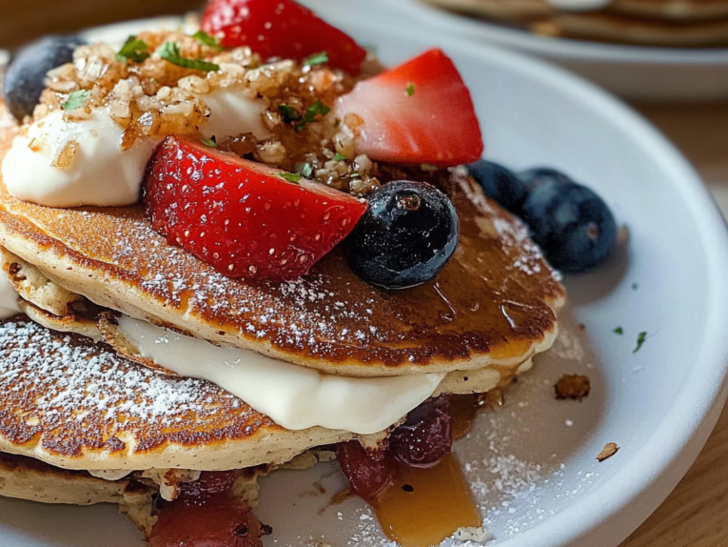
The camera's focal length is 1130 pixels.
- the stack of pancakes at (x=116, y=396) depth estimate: 6.7 inches.
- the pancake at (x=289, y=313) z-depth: 6.6 inches.
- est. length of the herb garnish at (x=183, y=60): 0.4 inches.
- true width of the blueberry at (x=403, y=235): 0.7 inches.
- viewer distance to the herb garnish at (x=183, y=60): 7.3 inches.
